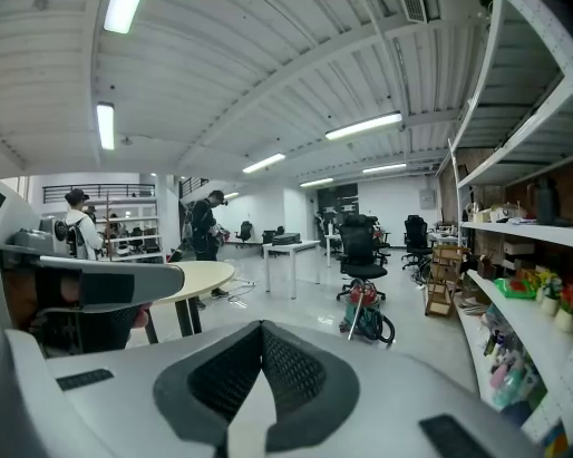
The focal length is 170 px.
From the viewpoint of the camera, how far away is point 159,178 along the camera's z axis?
3.469 metres

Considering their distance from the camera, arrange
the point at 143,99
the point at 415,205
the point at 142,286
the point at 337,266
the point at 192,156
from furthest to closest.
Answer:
the point at 415,205, the point at 337,266, the point at 192,156, the point at 143,99, the point at 142,286

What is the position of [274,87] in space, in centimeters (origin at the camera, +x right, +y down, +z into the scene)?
(-8.8, -169.4, 170.9)

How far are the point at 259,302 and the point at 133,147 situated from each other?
386.4 cm

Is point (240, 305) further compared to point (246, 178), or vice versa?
point (246, 178)

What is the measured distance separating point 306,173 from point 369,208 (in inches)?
100.51

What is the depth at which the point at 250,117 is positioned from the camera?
253.0 centimetres

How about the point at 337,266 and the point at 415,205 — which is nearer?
the point at 337,266

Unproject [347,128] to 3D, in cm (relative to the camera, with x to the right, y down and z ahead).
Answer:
(97.3, -155.8, 242.5)

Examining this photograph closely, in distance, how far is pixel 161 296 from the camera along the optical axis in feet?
0.299

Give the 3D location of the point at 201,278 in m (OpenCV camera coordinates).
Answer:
(-0.546, 0.317, 0.975)

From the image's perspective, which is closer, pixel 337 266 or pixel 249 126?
pixel 249 126

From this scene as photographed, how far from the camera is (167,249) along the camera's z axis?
358.2 centimetres

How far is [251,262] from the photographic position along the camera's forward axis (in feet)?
15.281

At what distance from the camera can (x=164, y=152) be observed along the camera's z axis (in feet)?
9.934

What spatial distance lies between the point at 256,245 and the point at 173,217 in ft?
10.783

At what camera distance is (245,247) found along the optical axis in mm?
6096

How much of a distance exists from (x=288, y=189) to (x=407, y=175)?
13.208 ft

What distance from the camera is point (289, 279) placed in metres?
3.169

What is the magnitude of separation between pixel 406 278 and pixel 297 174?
4676 mm

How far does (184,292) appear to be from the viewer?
721 millimetres

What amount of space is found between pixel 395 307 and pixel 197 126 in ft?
13.138

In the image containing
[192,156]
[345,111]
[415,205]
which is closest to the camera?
[345,111]
